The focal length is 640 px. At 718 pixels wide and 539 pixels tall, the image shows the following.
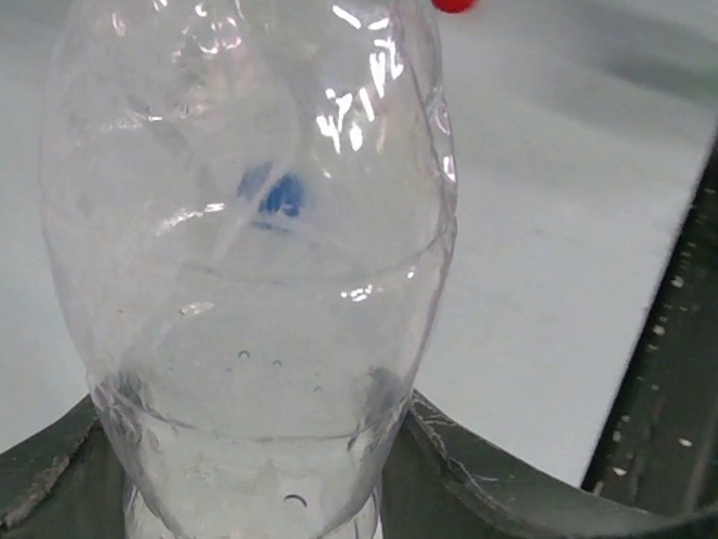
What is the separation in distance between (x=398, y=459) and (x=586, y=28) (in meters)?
0.43

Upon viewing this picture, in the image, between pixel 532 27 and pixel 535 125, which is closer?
pixel 535 125

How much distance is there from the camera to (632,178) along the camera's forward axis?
16.38 inches

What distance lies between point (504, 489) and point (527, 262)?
12.33 inches

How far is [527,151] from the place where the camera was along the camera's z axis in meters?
0.42

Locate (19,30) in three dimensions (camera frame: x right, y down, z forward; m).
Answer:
(-0.243, -0.172, 0.435)

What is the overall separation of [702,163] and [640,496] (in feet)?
0.70

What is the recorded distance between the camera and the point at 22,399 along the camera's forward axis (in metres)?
0.32

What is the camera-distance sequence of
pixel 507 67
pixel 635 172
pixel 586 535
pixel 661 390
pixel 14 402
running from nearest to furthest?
pixel 586 535 → pixel 14 402 → pixel 661 390 → pixel 635 172 → pixel 507 67

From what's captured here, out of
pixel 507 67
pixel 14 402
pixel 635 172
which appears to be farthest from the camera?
pixel 507 67

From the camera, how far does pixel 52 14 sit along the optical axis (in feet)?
1.45

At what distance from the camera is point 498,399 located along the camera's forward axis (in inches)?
13.68

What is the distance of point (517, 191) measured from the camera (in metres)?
0.41

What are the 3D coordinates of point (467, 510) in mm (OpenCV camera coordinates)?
(13, 30, 81)

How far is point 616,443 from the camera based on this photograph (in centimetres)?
34.1

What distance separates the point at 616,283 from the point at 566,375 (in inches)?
2.58

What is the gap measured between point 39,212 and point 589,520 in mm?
382

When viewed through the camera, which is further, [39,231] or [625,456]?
[39,231]

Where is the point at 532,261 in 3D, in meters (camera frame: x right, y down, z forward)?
(0.098, -0.004, 0.385)

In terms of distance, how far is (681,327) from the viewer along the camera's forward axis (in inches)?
14.62

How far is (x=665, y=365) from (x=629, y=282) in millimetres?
51

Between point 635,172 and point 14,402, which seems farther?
point 635,172

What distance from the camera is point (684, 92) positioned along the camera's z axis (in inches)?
17.63
